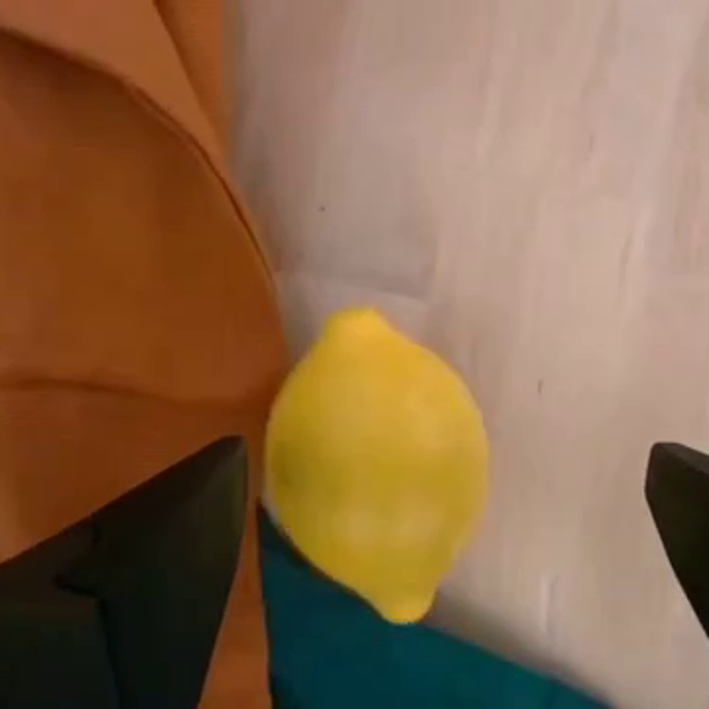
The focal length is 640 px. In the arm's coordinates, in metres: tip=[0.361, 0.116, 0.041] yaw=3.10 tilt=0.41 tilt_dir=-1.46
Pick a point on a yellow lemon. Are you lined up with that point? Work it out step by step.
Yellow lemon: pixel (377, 463)
Where the gripper would land: (444, 465)
Gap right in the picture: about -0.012 m
Gap up in the picture: about 0.001 m
Picture right, in the arm's axes = (cos(yaw), sin(yaw)) = (cos(3.10), sin(3.10)) = (-0.999, 0.042)
Picture up, in the arm's axes = (-sin(yaw), cos(yaw)) = (-0.042, -0.999)
Move = gap right * picture right + gap up * picture up = -0.012 * (-0.999, 0.042) + 0.001 * (-0.042, -0.999) = (0.012, -0.002) m
New position = tip + move = (0.361, 0.116) + (0.012, -0.002) = (0.373, 0.114) m
Distance to move = sqrt(0.012^2 + (-0.002)^2) = 0.012 m
Lined up (within 0.02 m)? 0.012 < 0.02, so yes
